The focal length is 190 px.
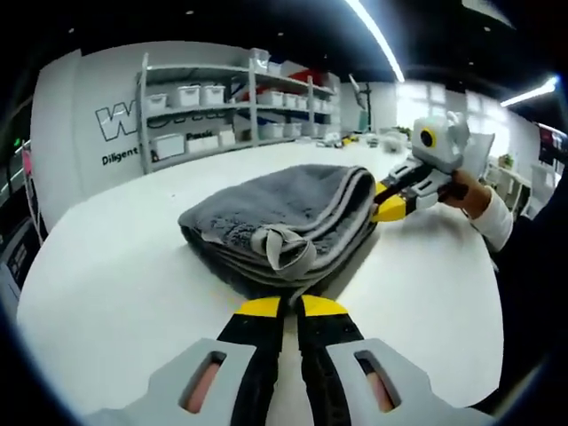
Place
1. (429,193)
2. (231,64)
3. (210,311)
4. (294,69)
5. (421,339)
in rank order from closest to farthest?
1. (421,339)
2. (210,311)
3. (429,193)
4. (231,64)
5. (294,69)

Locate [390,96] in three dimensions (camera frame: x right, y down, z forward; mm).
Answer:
(3303, -3744, 4547)

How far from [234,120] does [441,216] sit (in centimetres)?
326.9

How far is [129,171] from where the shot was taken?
5.859 feet

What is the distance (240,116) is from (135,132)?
179.6 cm

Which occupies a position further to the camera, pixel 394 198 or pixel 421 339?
pixel 394 198

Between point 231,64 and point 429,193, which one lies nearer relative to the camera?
point 429,193

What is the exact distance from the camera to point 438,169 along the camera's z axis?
191 millimetres

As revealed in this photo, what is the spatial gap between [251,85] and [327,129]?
100.53 inches

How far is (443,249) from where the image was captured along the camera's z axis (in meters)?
0.18

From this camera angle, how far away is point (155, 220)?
282mm

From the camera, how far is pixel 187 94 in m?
1.59

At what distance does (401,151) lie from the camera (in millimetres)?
1016

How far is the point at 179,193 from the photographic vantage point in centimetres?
41.5

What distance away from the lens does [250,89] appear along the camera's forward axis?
2227 millimetres

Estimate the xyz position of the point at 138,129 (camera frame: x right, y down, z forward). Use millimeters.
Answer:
(-1929, -1087, 1700)

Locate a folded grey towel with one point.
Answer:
(275, 216)

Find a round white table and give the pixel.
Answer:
(115, 284)
